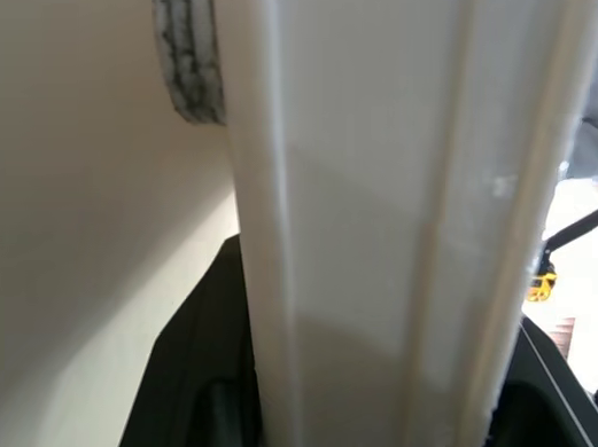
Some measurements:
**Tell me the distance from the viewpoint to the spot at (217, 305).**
It's roughly 0.068 meters from the lens.

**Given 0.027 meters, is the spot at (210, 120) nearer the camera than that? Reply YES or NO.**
NO

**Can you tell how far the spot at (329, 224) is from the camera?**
0.054 meters.

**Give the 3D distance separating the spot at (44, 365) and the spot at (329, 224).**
About 0.076 meters.

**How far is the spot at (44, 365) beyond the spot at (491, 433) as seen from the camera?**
That's about 0.032 meters.

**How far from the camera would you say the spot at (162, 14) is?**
0.054 meters from the camera.

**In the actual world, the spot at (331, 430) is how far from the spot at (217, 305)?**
About 0.024 meters.

